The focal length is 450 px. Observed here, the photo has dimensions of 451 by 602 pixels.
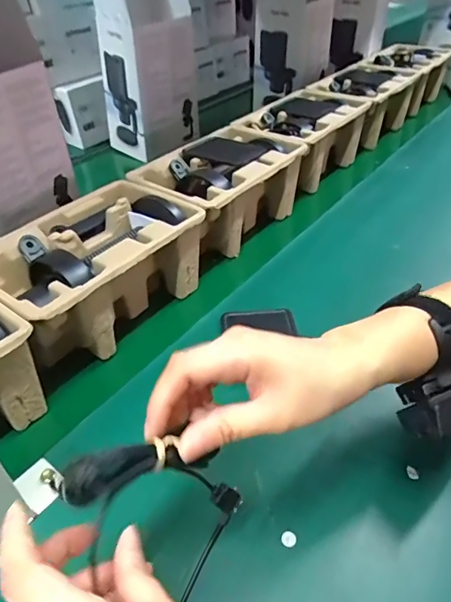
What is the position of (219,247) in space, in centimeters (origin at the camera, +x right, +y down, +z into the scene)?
(-0.8, -7.3, 61.3)

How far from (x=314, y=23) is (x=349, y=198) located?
48.5 cm

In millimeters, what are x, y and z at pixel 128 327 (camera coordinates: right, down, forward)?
(-119, 33, 549)

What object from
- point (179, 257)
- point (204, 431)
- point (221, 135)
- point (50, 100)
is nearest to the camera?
point (204, 431)

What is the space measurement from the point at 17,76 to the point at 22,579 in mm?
521

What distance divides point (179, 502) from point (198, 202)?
31.9 centimetres

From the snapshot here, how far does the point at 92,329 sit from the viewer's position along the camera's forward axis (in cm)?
44.1

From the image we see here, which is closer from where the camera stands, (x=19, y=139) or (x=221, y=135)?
(x=19, y=139)

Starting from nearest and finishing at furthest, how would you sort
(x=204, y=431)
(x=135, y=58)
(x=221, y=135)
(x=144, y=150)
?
(x=204, y=431), (x=221, y=135), (x=135, y=58), (x=144, y=150)

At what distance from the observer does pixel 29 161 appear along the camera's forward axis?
567 mm

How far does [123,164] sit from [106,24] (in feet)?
0.853

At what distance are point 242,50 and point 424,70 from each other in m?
0.556

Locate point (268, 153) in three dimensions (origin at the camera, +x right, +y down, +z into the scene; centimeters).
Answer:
(5.9, -20.1, 60.8)

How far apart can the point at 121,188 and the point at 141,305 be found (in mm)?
151

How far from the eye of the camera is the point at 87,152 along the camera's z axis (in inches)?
37.06

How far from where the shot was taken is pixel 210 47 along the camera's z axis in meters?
1.178

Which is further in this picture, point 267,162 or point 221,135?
point 221,135

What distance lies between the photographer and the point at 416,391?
312 mm

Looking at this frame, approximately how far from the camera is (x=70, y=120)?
0.906 m

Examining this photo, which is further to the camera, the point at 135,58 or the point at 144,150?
the point at 144,150

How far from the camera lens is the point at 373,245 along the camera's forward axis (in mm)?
721

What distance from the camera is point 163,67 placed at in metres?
0.814

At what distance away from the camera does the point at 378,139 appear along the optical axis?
0.885 metres
